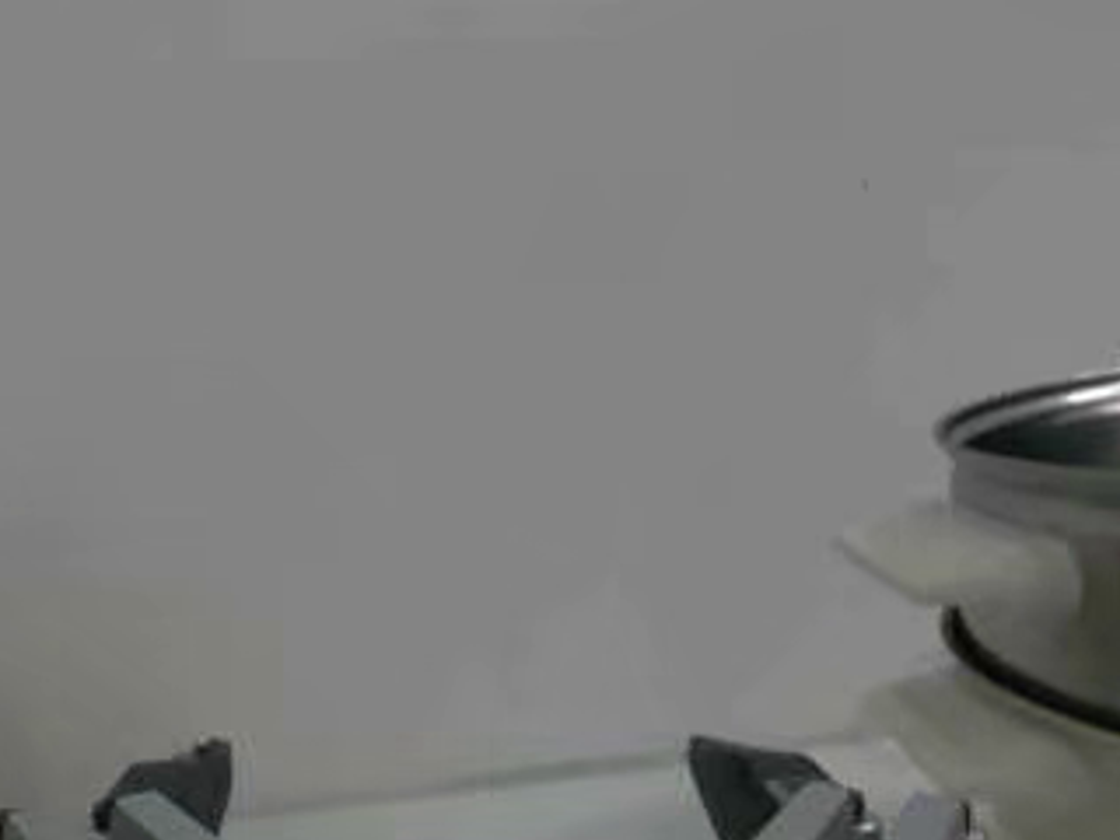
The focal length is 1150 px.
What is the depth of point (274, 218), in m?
0.665
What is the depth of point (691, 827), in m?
0.614
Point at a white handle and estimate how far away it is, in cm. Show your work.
Position in the image: (950, 558)
Edge pixels: (859, 527), (1075, 601)
Apparent span = √((1075 − 859)² + (601 − 527)²) = 228 px
Real span ≈ 7.1 cm
Depth = focal length × real span ÷ apparent span = 1150 × 7.1 ÷ 228 = 35.8 cm
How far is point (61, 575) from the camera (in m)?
0.707
